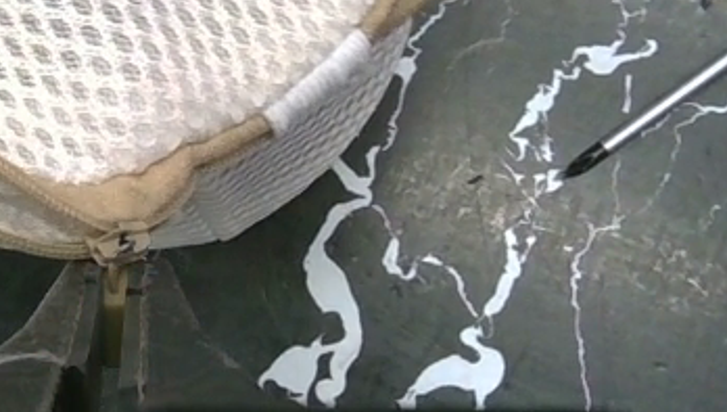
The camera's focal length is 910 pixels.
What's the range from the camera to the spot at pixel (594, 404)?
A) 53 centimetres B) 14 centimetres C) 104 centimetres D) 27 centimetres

D

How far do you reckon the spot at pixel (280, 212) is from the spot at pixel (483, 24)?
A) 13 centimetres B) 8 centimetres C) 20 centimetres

B

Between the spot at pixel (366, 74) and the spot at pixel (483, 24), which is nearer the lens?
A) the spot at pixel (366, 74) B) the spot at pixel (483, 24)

A

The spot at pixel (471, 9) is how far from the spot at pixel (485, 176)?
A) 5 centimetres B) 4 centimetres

A

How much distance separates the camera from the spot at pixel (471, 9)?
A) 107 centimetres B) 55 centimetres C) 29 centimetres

C

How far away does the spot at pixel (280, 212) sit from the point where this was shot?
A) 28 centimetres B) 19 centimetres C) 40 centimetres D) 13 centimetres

A

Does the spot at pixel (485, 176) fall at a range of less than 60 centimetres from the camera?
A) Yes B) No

A

